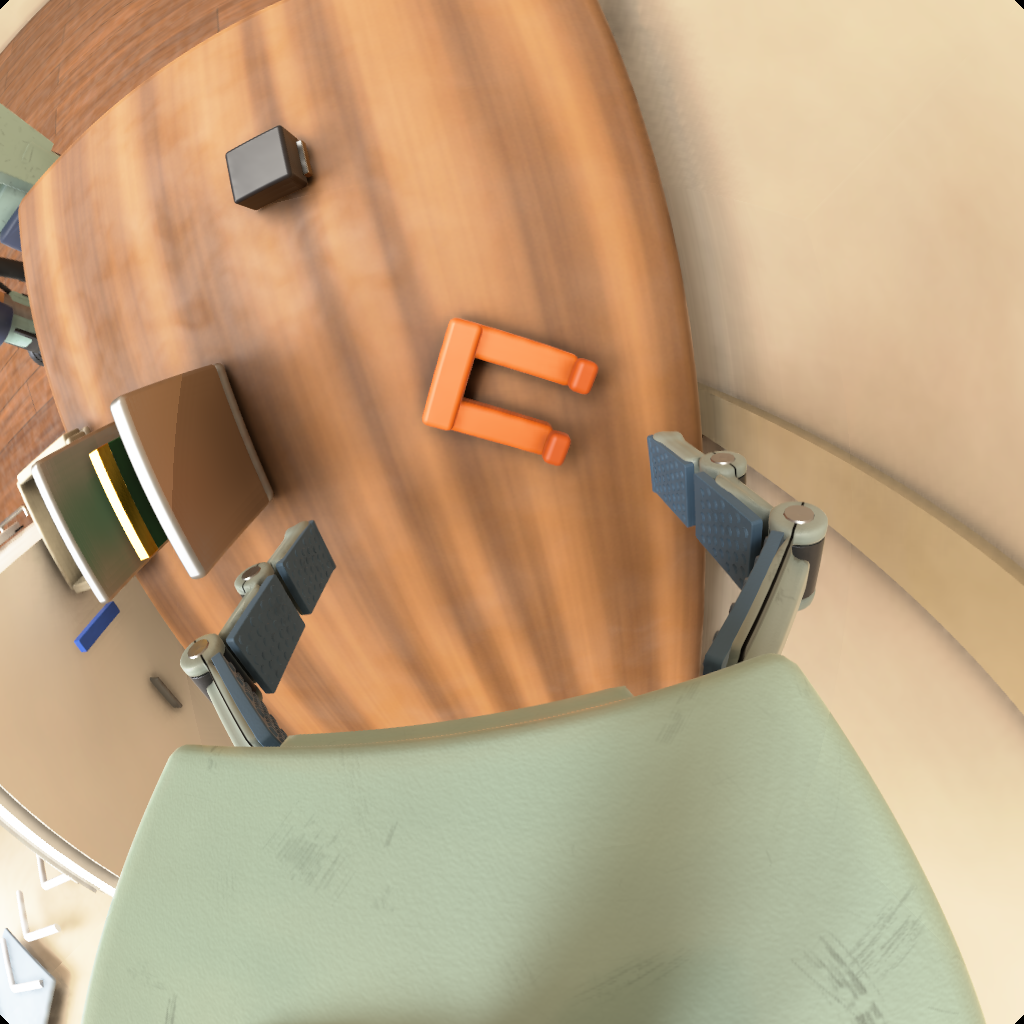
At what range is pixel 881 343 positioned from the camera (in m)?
0.095

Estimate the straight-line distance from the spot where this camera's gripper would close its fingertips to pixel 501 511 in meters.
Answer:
0.057

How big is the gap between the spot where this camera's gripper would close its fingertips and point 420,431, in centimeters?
5.9

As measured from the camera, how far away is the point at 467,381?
19.5cm

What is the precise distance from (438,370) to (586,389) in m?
0.064

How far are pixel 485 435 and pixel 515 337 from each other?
0.153 ft

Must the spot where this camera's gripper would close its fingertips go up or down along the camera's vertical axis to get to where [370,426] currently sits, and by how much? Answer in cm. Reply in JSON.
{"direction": "up", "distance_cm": 3.9}

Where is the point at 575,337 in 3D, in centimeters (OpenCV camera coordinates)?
(3.0, -8.1, 18.9)

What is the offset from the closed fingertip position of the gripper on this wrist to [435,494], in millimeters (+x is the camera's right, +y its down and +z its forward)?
(-27, -6, 50)

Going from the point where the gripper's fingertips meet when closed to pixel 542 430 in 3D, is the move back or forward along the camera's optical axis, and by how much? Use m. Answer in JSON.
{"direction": "forward", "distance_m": 0.026}

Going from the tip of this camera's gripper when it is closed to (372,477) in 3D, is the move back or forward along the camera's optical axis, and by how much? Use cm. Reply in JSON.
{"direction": "forward", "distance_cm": 4.3}

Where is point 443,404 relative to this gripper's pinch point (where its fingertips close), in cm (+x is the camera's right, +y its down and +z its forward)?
(-1.8, -4.4, 1.5)

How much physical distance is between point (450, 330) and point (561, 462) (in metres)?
0.076

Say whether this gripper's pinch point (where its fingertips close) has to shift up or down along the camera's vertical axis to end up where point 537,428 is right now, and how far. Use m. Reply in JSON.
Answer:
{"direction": "up", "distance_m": 0.035}

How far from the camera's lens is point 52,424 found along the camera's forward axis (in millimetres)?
853

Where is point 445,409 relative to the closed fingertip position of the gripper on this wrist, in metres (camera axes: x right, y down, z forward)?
(-0.017, -0.042, 0.016)

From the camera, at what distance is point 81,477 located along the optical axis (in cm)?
13.9

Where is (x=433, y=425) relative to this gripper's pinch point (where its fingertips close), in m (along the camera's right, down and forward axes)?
(-0.023, -0.036, 0.019)

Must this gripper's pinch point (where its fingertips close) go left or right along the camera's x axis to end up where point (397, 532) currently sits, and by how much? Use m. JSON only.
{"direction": "left", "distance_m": 0.049}

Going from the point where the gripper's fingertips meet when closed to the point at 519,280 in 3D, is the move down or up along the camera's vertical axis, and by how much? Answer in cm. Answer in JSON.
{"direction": "up", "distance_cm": 10.1}
